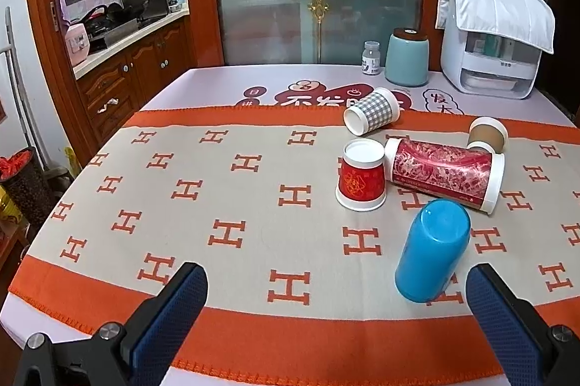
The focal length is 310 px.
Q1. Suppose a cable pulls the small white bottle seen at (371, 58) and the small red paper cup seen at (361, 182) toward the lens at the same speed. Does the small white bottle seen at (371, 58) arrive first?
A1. no

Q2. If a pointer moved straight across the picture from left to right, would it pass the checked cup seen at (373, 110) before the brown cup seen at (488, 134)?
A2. yes

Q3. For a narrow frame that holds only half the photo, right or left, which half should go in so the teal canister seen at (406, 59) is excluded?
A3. left

